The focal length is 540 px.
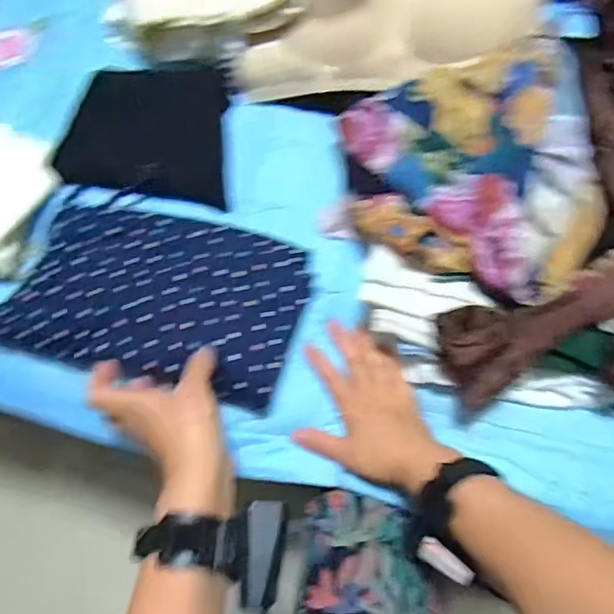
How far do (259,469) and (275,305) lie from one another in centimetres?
15.6

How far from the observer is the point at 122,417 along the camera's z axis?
1.501 feet

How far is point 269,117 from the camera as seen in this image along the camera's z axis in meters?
0.66

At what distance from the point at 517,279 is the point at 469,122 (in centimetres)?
15.1

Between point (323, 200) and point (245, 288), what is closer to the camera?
point (245, 288)

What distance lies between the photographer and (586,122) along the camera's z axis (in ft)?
1.64

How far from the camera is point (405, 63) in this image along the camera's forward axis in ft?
2.04

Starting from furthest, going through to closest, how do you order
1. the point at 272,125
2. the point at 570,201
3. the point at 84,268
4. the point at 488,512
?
the point at 272,125 > the point at 84,268 > the point at 570,201 > the point at 488,512

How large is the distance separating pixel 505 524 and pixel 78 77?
0.66 metres

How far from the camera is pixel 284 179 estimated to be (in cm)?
62.2

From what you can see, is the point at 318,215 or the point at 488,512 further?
the point at 318,215

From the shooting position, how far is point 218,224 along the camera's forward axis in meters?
0.57

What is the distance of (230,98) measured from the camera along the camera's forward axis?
2.194 feet

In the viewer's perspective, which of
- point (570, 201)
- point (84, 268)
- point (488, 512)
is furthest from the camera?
point (84, 268)

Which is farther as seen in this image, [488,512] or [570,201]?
[570,201]

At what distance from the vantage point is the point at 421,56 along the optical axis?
618mm

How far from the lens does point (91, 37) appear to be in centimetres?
69.6

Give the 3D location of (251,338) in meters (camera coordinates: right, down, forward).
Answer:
(-0.052, 0.030, 0.506)

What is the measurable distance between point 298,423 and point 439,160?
0.919 ft

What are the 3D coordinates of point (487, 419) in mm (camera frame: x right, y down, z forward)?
(172, 109, 514)

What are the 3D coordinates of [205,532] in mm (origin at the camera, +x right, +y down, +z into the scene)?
(-69, 154, 360)

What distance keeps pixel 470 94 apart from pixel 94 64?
1.457 ft

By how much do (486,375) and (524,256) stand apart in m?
0.11
